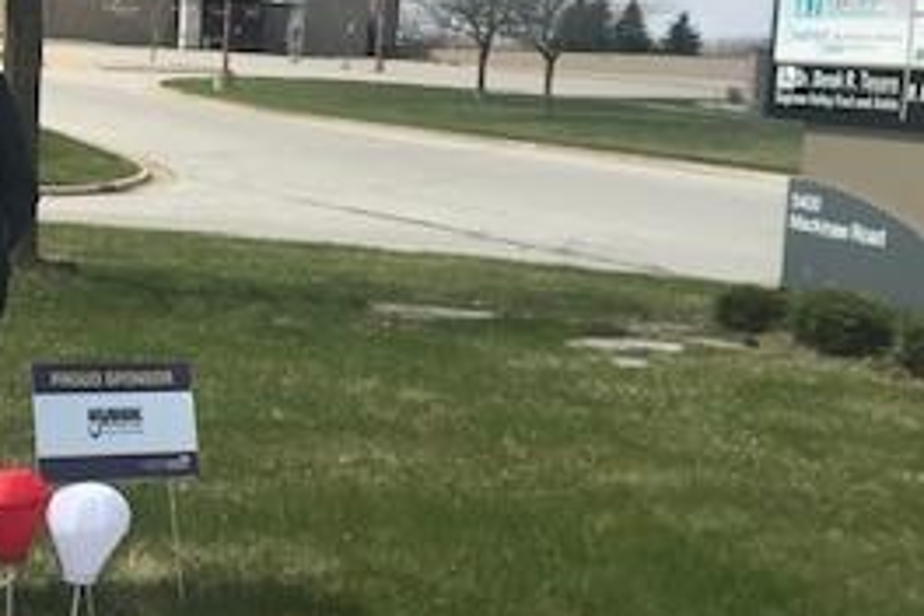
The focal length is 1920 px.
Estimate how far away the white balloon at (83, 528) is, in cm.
484.4
